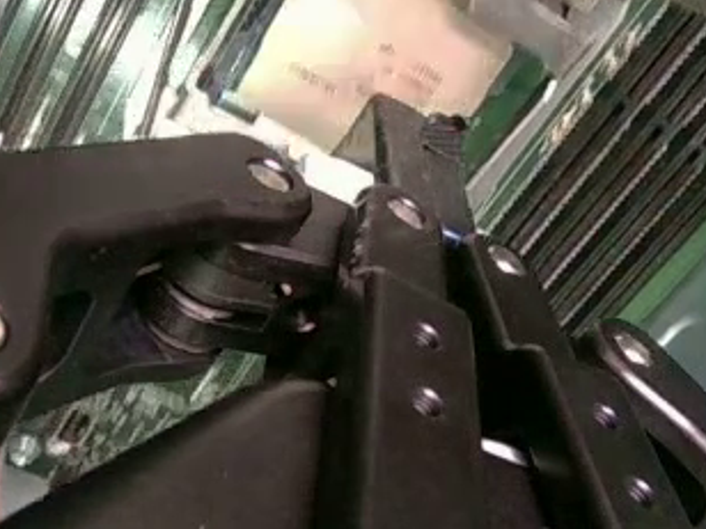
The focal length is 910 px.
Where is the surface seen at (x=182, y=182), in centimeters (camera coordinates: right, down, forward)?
(-1.9, -0.9, 10.3)

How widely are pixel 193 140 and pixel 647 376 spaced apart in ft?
0.215

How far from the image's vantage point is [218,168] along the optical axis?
0.110 meters

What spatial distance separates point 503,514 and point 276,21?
0.108m

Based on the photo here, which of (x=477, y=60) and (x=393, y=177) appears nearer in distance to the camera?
(x=393, y=177)

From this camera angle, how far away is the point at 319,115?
0.580ft

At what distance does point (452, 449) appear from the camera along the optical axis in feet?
0.267

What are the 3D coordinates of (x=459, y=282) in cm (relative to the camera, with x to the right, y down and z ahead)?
(1.5, 0.2, 12.5)

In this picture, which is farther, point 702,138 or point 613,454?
point 702,138

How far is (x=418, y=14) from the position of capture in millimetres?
165

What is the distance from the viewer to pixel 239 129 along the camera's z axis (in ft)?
0.588

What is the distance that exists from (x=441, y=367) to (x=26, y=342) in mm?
40

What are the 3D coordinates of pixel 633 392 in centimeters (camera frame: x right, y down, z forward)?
(3.5, 1.6, 11.6)

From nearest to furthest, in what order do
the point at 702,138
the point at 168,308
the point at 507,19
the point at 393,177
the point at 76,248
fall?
the point at 76,248 → the point at 168,308 → the point at 393,177 → the point at 507,19 → the point at 702,138

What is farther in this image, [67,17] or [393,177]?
[67,17]

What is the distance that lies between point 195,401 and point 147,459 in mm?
157

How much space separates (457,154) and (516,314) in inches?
2.06

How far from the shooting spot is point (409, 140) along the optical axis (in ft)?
0.508

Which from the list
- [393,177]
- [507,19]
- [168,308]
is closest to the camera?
[168,308]

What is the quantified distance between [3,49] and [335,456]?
0.129 m

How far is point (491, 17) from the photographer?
0.544 feet

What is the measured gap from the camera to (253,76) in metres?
0.172

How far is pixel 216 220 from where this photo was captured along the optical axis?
103mm
